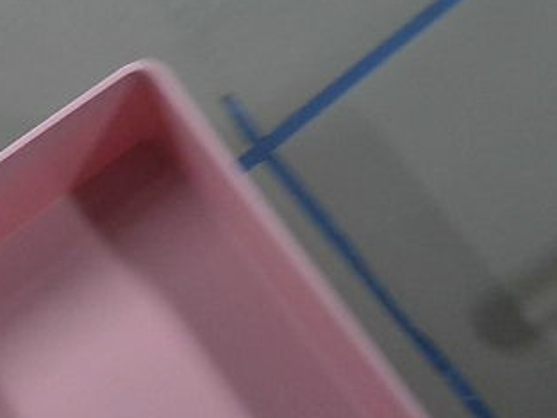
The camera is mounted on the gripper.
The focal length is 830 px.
Q1. Measure how far the surface at 418,113 and the surface at 461,270 are from each other. Roughly is fine.
A1. 94 mm

Q2. Straight-line distance, the surface at 381,4 to the surface at 56,324? Roughly is fine.
A2. 267 mm

Q3. Tell me the distance between the surface at 59,388 and the surface at 327,302. Roughly is fine.
A3. 167 mm

